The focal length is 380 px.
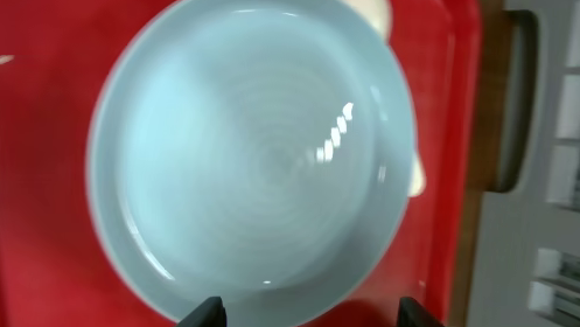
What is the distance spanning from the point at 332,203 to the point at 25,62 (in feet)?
0.55

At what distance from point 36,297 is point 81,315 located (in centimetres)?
2.1

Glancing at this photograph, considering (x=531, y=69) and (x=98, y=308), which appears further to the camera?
(x=531, y=69)

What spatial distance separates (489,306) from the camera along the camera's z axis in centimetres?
33.0

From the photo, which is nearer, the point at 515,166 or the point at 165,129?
the point at 165,129

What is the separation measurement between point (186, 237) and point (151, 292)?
30 mm

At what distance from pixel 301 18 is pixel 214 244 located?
0.422 feet

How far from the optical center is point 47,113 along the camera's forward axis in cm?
16.1

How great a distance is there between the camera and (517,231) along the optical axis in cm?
30.3

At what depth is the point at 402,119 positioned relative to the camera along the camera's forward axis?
237 millimetres

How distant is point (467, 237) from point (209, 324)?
1.002ft

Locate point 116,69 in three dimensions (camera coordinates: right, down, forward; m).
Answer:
(-0.069, -0.037, 0.156)

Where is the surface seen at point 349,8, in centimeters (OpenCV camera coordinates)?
(3.2, -8.3, 20.6)

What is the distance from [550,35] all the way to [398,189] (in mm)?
169

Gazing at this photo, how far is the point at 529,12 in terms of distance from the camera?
0.936 ft

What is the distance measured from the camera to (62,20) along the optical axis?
0.16 m

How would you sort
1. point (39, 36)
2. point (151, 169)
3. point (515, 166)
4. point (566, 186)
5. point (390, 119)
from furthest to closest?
point (515, 166), point (566, 186), point (390, 119), point (151, 169), point (39, 36)

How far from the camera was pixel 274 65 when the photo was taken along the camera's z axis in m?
0.20

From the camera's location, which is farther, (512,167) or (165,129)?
(512,167)

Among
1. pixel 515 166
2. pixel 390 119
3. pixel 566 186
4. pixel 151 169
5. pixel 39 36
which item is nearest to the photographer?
pixel 39 36

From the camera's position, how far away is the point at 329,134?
0.747ft

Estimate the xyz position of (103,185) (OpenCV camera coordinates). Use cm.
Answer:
(-7.9, 0.9, 16.5)

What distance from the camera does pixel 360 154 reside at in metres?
0.24
